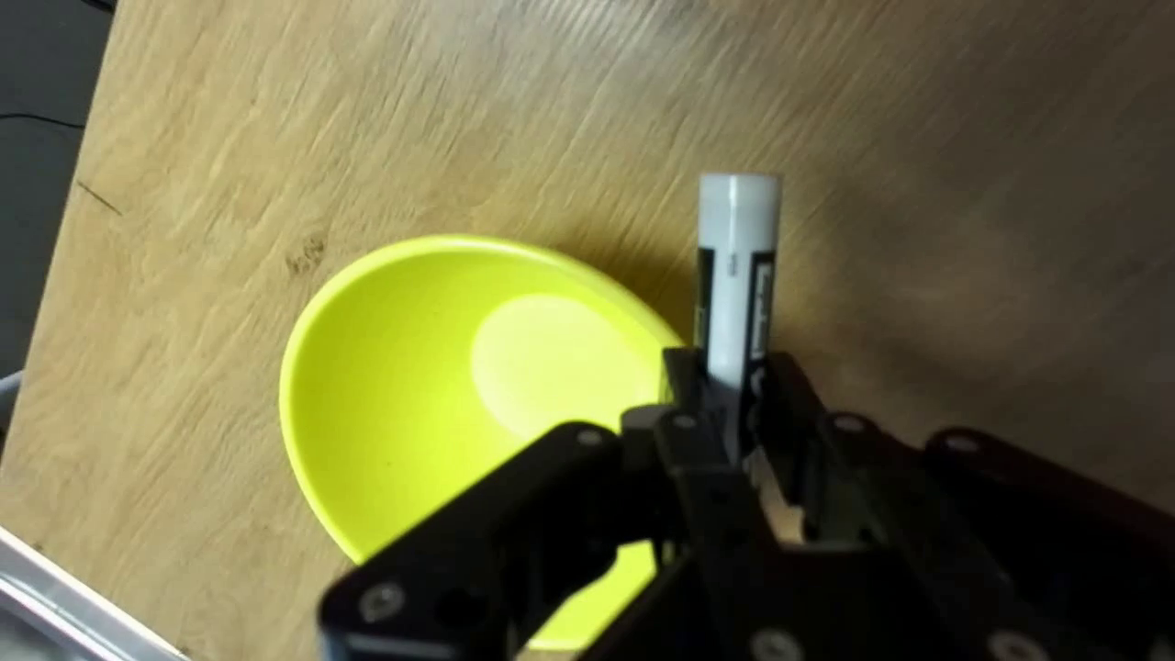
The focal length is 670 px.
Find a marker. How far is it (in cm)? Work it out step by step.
Pixel: (736, 196)
Endpoints: (697, 317), (769, 320)
Size in pixels = sqrt((769 - 697)**2 + (320 - 317)**2) = 72 px
Real size ~ 1.6 cm
Depth = focal length * real size / size in pixels = 670 * 1.6 / 72 = 14.9 cm
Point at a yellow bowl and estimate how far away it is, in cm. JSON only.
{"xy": [471, 341], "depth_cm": 31.0}
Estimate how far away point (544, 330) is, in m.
0.298
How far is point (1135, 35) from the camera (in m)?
0.205
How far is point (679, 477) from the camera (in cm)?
10.3
